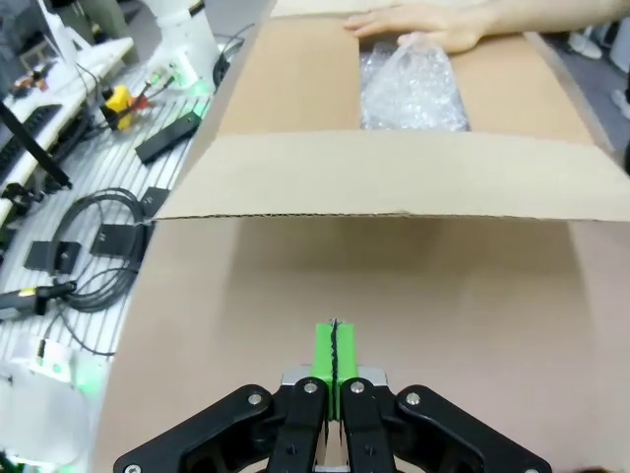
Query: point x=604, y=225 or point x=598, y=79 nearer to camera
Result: point x=604, y=225
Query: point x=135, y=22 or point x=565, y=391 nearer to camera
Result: point x=565, y=391
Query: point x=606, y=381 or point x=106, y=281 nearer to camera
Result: point x=606, y=381
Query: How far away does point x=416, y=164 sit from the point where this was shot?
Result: 0.215 m
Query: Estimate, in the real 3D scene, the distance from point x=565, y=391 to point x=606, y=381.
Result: 0.054 m
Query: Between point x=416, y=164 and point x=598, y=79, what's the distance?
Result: 2.846 m
